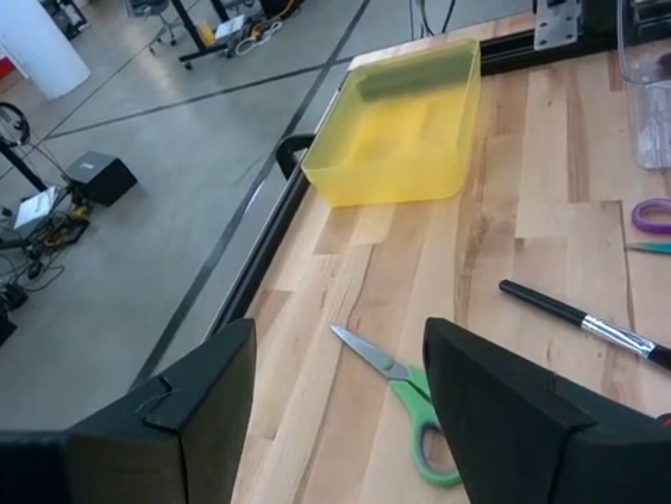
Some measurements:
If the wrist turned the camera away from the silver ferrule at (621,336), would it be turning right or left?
left
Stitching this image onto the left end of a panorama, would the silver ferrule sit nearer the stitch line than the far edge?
yes
